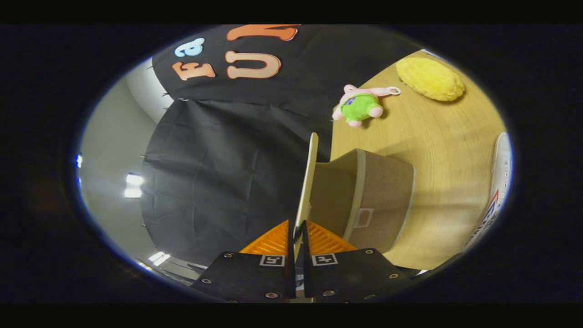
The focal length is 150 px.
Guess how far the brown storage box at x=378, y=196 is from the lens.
In camera coordinates, the brown storage box at x=378, y=196 has a depth of 201 millimetres.
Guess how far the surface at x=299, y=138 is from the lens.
In camera coordinates, the surface at x=299, y=138 has a depth of 1021 millimetres.
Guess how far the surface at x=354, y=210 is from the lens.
In camera coordinates, the surface at x=354, y=210 has a depth of 188 millimetres.
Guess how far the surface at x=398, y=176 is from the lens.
In camera coordinates, the surface at x=398, y=176 has a depth of 220 millimetres.
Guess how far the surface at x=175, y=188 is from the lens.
In camera coordinates, the surface at x=175, y=188 has a depth of 703 millimetres.
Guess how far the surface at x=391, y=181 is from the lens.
In camera coordinates, the surface at x=391, y=181 has a depth of 212 millimetres.
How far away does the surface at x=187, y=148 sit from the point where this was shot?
The surface at x=187, y=148 lies at roughly 767 millimetres from the camera.
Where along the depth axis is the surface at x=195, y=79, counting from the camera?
Relative to the camera, the surface at x=195, y=79 sits at a depth of 592 millimetres.
